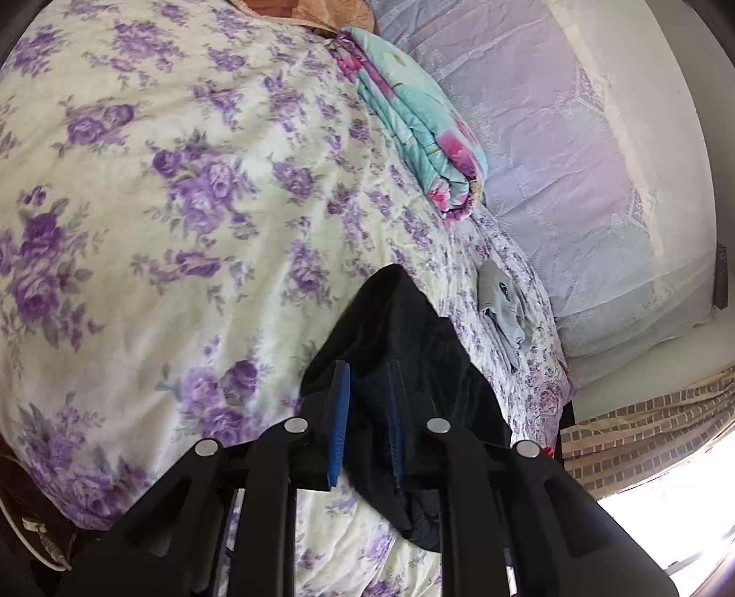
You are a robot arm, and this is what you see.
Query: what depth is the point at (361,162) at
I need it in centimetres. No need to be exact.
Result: 31 cm.
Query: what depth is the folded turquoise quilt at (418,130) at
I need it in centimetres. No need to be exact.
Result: 45 cm.
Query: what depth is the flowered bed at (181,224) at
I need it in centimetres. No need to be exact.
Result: 11 cm.
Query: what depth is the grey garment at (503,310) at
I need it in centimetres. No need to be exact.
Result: 61 cm.
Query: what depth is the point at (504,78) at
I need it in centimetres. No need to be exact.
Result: 60 cm.
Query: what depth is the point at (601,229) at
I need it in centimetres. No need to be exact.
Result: 73 cm.
